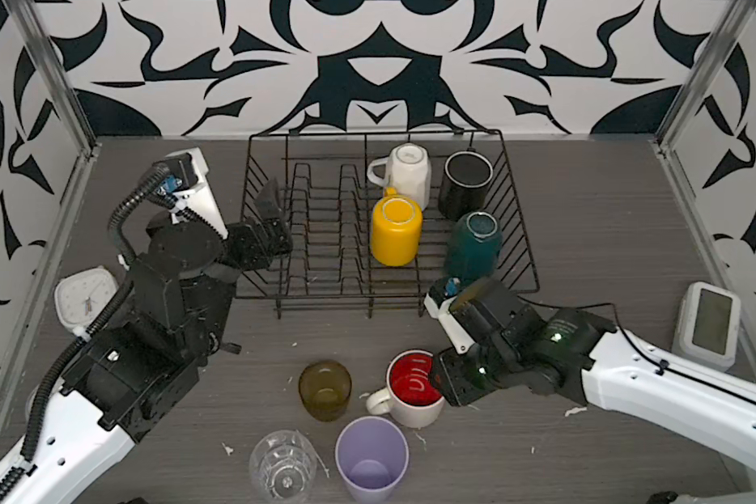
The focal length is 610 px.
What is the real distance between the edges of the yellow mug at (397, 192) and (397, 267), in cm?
12.9
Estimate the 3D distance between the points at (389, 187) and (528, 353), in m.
0.486
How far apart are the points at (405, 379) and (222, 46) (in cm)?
67.1
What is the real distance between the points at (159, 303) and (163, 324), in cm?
2.9
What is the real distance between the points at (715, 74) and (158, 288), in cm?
108.6
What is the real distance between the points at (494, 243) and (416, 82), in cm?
40.0
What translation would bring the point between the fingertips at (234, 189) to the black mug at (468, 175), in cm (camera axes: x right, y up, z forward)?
32.6, 2.9, 32.4
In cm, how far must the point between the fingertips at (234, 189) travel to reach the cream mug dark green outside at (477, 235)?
39.8
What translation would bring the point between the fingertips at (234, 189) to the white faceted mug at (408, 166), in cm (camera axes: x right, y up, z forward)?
22.6, 4.5, 31.8
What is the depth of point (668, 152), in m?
1.285
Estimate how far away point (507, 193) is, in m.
1.023
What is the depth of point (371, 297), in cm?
98.1
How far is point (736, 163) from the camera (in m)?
1.066
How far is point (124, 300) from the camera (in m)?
0.522
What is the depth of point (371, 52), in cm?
112.4
